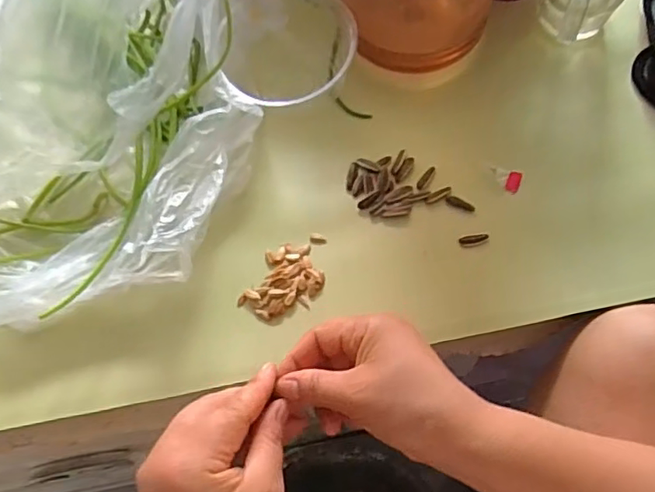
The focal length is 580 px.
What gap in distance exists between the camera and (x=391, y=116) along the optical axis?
0.488 metres

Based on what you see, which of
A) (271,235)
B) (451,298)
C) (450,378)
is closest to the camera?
(450,378)

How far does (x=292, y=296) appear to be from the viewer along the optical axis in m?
0.415

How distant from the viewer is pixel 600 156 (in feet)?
1.473

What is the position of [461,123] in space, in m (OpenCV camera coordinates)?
(0.111, -0.096, 0.484)

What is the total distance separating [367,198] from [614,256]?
18.6 centimetres

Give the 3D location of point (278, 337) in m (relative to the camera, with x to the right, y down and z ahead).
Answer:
(-0.033, 0.066, 0.409)

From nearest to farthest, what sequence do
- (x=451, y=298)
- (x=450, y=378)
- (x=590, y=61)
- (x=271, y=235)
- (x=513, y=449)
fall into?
(x=513, y=449) → (x=450, y=378) → (x=451, y=298) → (x=271, y=235) → (x=590, y=61)

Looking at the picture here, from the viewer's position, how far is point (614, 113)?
466 millimetres

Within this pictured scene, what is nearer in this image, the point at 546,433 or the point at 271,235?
the point at 546,433

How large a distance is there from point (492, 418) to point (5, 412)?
32.4cm

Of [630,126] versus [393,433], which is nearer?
[393,433]

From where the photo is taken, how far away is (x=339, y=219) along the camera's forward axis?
445mm

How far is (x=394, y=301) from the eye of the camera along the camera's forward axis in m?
0.407

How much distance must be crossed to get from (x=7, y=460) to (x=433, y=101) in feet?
1.832

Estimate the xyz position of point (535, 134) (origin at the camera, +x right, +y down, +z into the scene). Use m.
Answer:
(0.169, -0.087, 0.470)

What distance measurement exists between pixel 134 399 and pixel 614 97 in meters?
0.436

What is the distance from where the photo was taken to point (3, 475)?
623 mm

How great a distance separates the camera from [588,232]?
417mm

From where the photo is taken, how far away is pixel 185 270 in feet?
1.355

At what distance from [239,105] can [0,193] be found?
192 millimetres

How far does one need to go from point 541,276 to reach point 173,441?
267 mm

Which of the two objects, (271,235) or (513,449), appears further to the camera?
(271,235)
